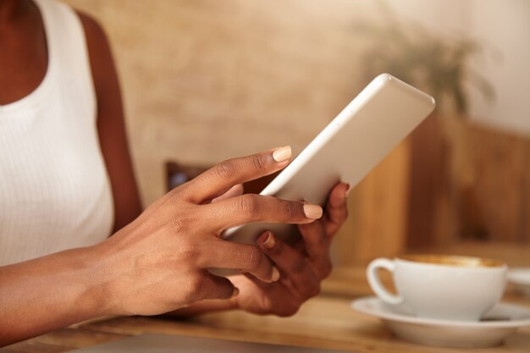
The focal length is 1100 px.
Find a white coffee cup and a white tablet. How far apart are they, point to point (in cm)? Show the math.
White coffee cup: at (441, 284), depth ≈ 92.6 cm
White tablet: at (345, 148), depth ≈ 84.7 cm
Offset across the image ≈ 14.2 cm
Depth offset = 92.6 - 84.7 = 7.9 cm
Distance = √(offset across the image² + depth offset²) = √(14.2² + 7.9²) = 16.2 cm
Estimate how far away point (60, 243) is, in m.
1.134
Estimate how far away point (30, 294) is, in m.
0.809
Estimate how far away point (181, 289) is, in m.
0.798
